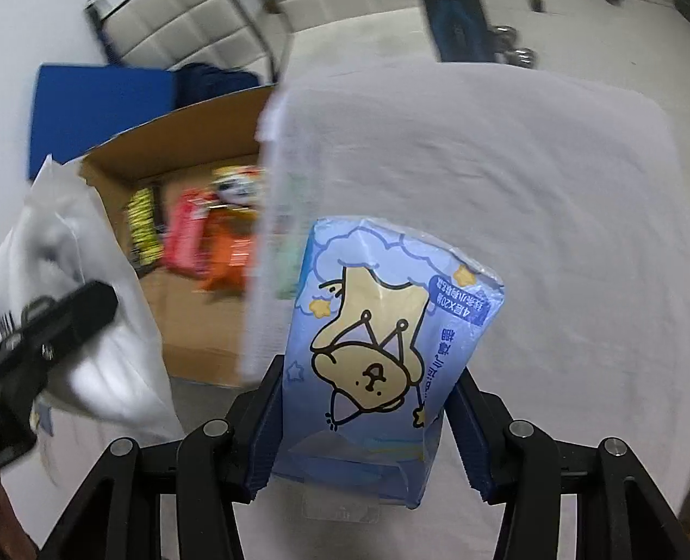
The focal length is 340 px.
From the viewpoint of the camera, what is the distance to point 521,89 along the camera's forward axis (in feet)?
0.97

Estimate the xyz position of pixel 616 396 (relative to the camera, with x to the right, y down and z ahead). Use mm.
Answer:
(261, 115, 228)

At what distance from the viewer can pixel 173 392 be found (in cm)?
36.0

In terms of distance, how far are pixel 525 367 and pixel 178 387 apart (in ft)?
1.26

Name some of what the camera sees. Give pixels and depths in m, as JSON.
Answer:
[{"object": "blue tissue pack", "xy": [386, 364], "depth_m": 0.087}, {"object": "white cloth", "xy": [505, 190], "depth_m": 0.289}]

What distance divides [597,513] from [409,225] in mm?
290

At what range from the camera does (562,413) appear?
9.57 inches

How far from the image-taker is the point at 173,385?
0.36 meters

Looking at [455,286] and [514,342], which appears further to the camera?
[514,342]

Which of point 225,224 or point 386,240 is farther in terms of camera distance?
point 225,224

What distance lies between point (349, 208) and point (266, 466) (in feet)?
0.93

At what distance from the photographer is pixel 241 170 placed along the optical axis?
308 mm

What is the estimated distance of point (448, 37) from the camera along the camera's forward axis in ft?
3.15

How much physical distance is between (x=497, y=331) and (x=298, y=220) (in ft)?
0.68

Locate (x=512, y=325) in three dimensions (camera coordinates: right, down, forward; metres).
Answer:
(0.151, 0.042, 0.272)

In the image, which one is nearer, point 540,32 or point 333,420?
point 333,420

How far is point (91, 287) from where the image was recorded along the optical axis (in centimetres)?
9.5

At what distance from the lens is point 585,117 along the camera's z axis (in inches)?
10.63
